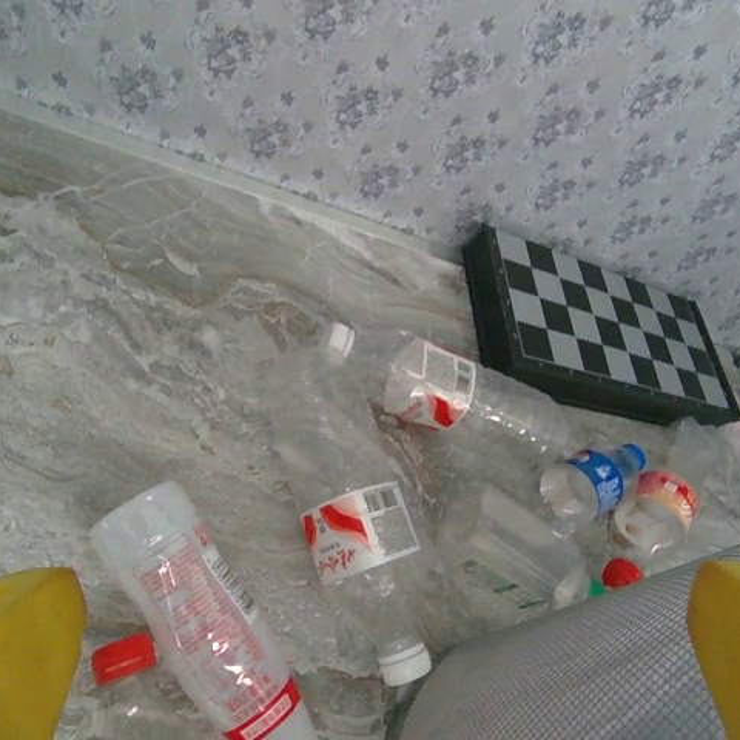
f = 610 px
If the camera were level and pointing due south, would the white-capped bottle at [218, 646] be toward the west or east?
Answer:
east
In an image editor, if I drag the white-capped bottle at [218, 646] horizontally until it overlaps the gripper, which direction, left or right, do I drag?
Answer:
right
